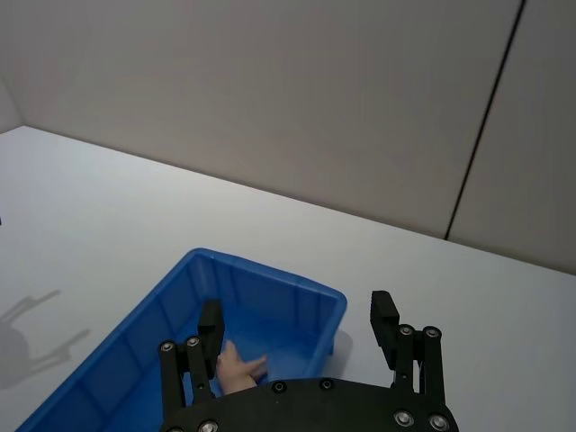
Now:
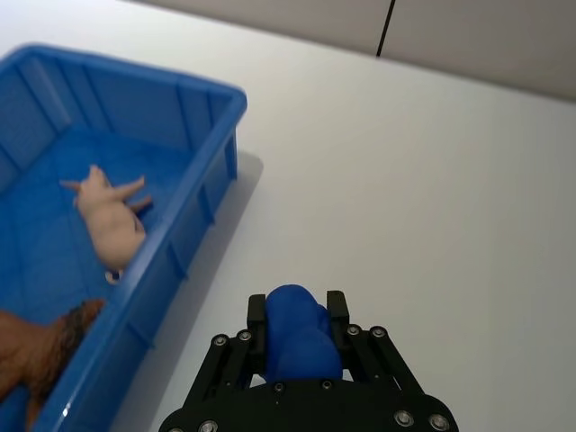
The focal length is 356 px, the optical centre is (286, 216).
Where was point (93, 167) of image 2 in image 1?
[228, 342]
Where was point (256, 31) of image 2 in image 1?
[343, 215]
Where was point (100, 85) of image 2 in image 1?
[238, 278]
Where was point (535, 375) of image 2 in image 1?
out of view
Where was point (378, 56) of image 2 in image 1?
[446, 240]
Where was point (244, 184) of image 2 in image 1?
[338, 357]
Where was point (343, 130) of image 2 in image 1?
[419, 312]
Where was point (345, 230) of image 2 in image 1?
hidden
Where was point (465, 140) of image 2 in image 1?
[533, 328]
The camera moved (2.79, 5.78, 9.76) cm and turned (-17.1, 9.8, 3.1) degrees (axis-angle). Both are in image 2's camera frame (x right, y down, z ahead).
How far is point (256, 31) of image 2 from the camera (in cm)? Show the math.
Match in image 1: (343, 215)
Lens distortion: small
Without the rotation = (343, 215) rotated by (17.1, -9.8, -3.1) degrees = (279, 104)
Disparity in y = 104 - 31 = 73 px
Pixels from centre = 104 - 216 = -112 px
Depth = (focal length * move down - pixels from centre * move ahead) / disparity = (356 * 5.78 - (-112) * 9.76) / 73 = (2057.68 - (-1093.12)) / 73 = 3150.8 / 73 = 43.2 cm
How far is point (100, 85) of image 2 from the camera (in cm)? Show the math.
Match in image 1: (238, 278)
Lens distortion: small
Without the rotation = (238, 278) rotated by (17.1, -9.8, -3.1) degrees = (175, 175)
Disparity in y = 175 - 85 = 90 px
Pixels from centre = 175 - 216 = -41 px
Depth = (focal length * move down - pixels from centre * move ahead) / disparity = (356 * 5.78 - (-41) * 9.76) / 90 = (2057.68 - (-400.16)) / 90 = 2457.84 / 90 = 27.3 cm
